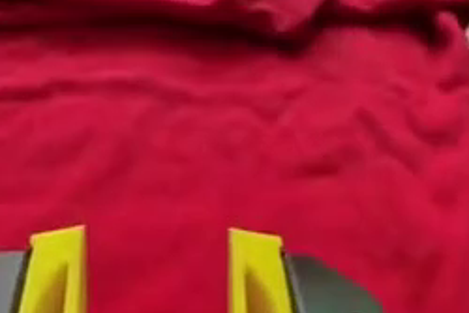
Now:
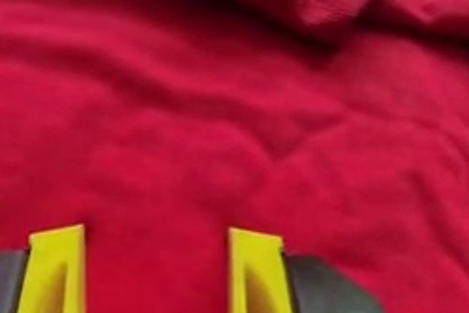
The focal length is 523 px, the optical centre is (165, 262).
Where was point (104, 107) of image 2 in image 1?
[155, 112]
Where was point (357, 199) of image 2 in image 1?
[324, 136]
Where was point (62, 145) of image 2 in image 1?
[134, 139]
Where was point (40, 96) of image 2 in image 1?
[113, 113]
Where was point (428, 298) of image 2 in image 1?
[377, 186]
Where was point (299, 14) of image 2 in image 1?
[273, 25]
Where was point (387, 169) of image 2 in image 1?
[343, 115]
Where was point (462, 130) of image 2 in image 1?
[399, 79]
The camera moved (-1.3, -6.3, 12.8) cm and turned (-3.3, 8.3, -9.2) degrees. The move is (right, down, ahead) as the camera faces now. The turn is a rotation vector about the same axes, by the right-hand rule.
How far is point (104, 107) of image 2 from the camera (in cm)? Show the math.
Match in image 1: (155, 112)
Lens distortion: small
Corrected for the turn = (155, 112) rotated by (3.3, -8.3, 9.2) degrees = (105, 71)
Parallax in y = 71 − 107 = -36 px
Pixels from centre = 71 − 262 = -191 px
Depth = (focal length × move down − pixels from centre × move ahead) / parallax = (523 × (-6.3) − (-191) × 12.8) / (-36) = (-3294.9 − (-2444.8)) / (-36) = -850.1 / (-36) = 23.6 cm
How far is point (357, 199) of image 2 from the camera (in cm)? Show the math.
Match in image 1: (324, 136)
Lens distortion: too large to triangulate
Estimated depth ≈ 22.3 cm
